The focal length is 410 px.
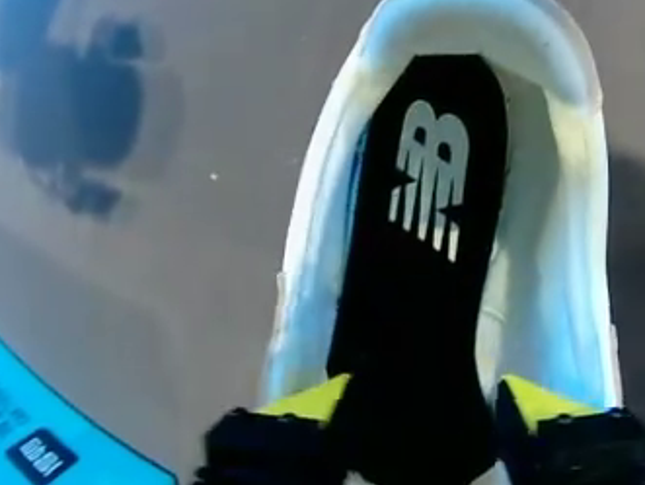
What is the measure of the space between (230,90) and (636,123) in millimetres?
208

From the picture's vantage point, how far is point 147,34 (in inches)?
8.97

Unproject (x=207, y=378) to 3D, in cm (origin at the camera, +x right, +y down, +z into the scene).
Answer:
(-7.8, 8.6, 25.0)

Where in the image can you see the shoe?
(453,8)

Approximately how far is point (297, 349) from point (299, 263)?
0.026m

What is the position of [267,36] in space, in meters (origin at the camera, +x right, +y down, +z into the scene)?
(-0.034, -0.107, 0.199)

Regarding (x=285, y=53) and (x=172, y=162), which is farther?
(x=172, y=162)

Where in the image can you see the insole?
[429, 234]

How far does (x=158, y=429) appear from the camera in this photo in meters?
0.281

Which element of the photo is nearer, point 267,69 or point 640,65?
point 640,65

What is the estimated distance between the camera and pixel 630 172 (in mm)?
149

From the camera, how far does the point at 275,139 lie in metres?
0.206

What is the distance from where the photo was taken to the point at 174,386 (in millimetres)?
263

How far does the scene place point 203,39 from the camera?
21.3 centimetres

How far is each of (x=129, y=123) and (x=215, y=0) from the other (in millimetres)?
93

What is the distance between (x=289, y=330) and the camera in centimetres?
12.0

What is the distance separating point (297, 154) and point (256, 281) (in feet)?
0.233

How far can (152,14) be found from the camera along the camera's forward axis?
22.5 centimetres

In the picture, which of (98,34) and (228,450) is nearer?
(228,450)
